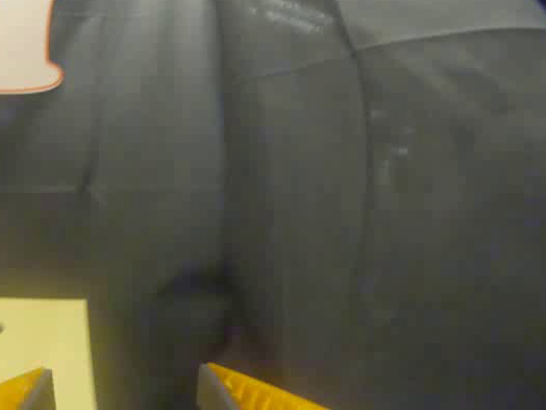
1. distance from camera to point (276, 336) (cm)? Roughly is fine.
47 centimetres
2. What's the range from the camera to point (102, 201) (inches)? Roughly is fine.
19 inches
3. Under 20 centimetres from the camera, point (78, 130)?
no
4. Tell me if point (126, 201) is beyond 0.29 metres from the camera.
yes
